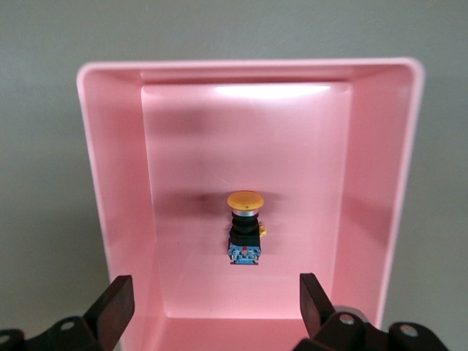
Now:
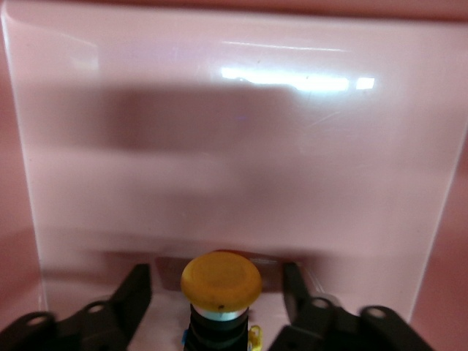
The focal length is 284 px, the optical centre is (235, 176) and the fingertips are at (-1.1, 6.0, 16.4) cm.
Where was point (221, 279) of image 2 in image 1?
[245, 198]
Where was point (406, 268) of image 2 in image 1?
[332, 198]
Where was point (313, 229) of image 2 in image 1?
[285, 178]
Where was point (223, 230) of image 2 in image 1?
[242, 180]
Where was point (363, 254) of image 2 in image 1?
[310, 191]
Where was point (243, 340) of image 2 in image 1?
[257, 228]
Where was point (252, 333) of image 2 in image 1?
[260, 226]
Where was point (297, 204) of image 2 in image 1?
[276, 165]
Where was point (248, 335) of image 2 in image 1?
[259, 227]
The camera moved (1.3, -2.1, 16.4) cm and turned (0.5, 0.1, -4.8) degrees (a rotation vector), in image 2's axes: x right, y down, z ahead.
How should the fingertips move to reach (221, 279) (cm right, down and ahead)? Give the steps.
Same point in image 1: (245, 198)
Lens distortion: small
With the camera's turn undone = (245, 198) rotated by (-0.5, -0.1, 4.8) degrees = (243, 201)
Disparity in y = 201 - 279 = -78 px
Pixels from centre = 201 - 176 = 25 px
Depth = (focal length * move down - pixels from centre * move ahead) / disparity = (284 * (-2.1) - 25 * 16.4) / (-78) = (-596.4 - 410) / (-78) = -1006.4 / (-78) = 12.9 cm
Right of the camera = (x - centre x) * depth / focal length = (221 - 235) * 12.9 / 284 = -0.6 cm
Down from the camera = (y - centre y) * depth / focal length = (279 - 176) * 12.9 / 284 = 4.7 cm
Offset = (right, down, depth) - fingertips = (-0.6, 4.7, 12.9) - (-1.1, 6.0, 16.4) = (0.5, -1.3, -3.5) cm
Between the fingers? maybe
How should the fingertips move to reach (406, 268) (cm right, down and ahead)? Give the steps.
Same point in image 1: (332, 198)
Lens distortion: small
With the camera's turn undone = (332, 198) rotated by (-0.5, -0.1, 4.8) degrees = (329, 209)
Disparity in x = 329 - 406 = -77 px
Pixels from centre = 329 - 235 = 94 px
Depth = (focal length * move right - pixels from centre * move ahead) / disparity = (284 * 1.3 - 94 * 16.4) / (-77) = (369.2 - 1541.6) / (-77) = -1172.4 / (-77) = 15.2 cm
Right of the camera = (x - centre x) * depth / focal length = (406 - 235) * 15.2 / 284 = 9.2 cm
Down from the camera = (y - centre y) * depth / focal length = (268 - 176) * 15.2 / 284 = 4.9 cm
Offset = (right, down, depth) - fingertips = (9.2, 4.9, 15.2) - (-1.1, 6.0, 16.4) = (10.3, -1.1, -1.2) cm
Between the fingers? no
